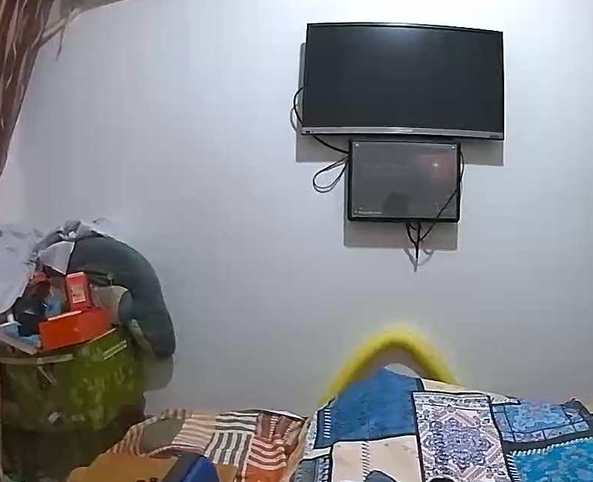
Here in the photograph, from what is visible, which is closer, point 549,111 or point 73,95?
point 549,111

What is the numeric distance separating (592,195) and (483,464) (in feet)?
4.29

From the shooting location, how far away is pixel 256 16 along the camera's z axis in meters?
1.70

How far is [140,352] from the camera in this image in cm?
175.3

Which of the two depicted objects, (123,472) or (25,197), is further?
(25,197)

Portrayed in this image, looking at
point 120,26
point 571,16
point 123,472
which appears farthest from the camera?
point 120,26

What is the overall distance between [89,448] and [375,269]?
1223mm

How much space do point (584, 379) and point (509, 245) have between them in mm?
671

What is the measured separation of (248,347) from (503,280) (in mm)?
1007

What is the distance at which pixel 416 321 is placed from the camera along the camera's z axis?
5.452ft

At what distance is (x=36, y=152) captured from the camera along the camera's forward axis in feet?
6.10

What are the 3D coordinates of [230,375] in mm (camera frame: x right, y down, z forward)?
(-271, 512, 1762)

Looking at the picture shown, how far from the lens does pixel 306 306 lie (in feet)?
5.62

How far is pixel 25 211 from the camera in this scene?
1.86 meters

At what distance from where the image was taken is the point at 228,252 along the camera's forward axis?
68.57 inches

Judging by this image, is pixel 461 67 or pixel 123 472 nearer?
pixel 123 472

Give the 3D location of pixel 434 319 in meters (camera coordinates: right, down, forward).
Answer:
(0.512, 0.290, 1.653)

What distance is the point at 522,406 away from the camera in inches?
33.73

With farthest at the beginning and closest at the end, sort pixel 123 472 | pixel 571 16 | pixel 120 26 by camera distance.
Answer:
pixel 120 26, pixel 571 16, pixel 123 472

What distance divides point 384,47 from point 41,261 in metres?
1.50

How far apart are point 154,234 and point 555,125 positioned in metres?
1.60

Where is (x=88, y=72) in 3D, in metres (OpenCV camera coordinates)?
(-0.949, -0.762, 1.817)

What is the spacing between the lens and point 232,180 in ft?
5.69
